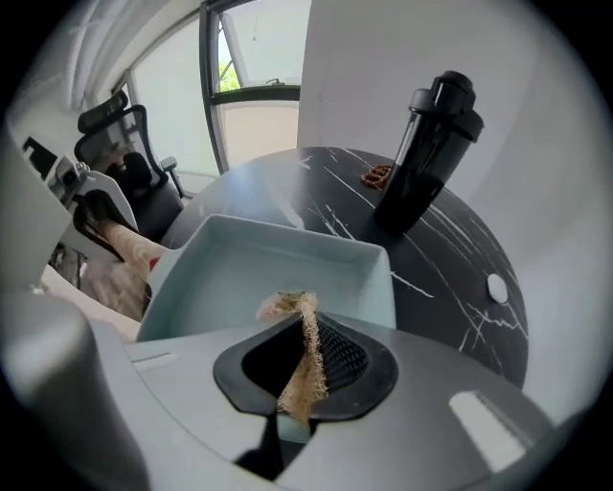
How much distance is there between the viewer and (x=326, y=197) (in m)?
0.249

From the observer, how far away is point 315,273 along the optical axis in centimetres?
15.1

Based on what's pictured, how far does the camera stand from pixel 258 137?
3.282 feet

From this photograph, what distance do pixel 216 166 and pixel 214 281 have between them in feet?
5.379

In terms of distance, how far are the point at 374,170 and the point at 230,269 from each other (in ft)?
1.266

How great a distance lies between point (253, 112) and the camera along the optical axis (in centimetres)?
85.0

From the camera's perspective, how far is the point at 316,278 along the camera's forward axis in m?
0.148

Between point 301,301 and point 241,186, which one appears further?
point 241,186

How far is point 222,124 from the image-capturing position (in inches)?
37.81

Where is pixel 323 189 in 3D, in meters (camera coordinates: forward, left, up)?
(0.265, -0.029, 0.102)

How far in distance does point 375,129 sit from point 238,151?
118.0 centimetres

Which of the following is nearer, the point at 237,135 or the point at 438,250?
the point at 438,250

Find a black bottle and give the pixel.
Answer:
(430, 143)

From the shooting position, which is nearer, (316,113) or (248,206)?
(248,206)

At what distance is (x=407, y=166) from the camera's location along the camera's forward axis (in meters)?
0.149

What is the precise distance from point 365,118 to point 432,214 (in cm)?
55.7

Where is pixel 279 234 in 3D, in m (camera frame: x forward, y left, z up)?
(0.146, 0.029, 0.009)

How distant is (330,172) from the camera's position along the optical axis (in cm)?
31.6
